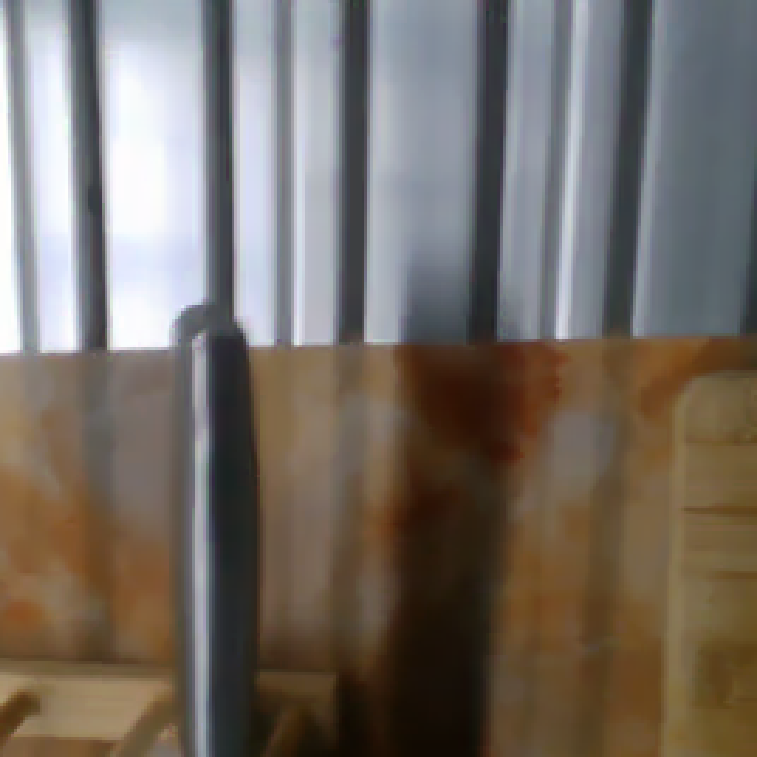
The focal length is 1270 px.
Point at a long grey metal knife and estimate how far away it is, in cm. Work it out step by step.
Position in the image: (218, 475)
Edges: (175, 558), (257, 557)
Size in pixels = √((257 − 175)² + (558 − 557)²) = 82 px
True size ≈ 2.0 cm
Depth = focal length × true size / size in pixels = 1270 × 2.0 / 82 = 31.0 cm
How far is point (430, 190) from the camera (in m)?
0.376
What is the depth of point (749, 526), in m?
0.369
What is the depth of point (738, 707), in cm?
38.0
